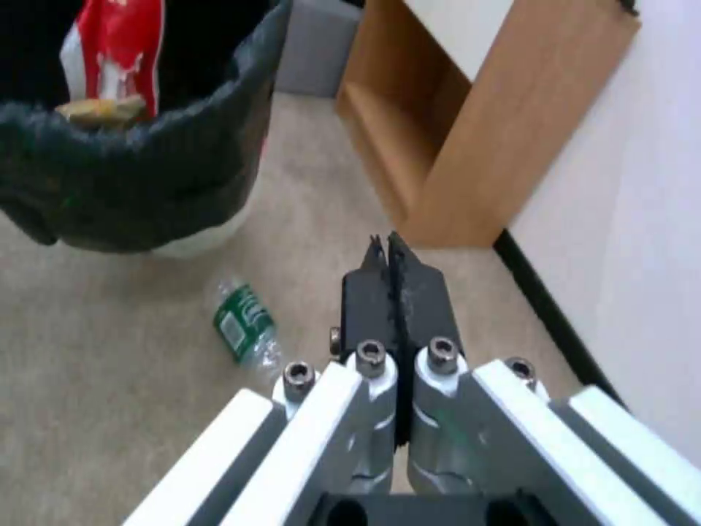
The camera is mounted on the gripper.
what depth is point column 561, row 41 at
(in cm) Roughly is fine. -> Approx. 60 cm
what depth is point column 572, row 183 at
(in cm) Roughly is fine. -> Approx. 77 cm
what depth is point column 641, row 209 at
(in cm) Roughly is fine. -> Approx. 67 cm
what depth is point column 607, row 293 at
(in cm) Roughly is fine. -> Approx. 71 cm
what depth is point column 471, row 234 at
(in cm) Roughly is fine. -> Approx. 83 cm
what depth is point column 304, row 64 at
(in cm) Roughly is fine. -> Approx. 88 cm
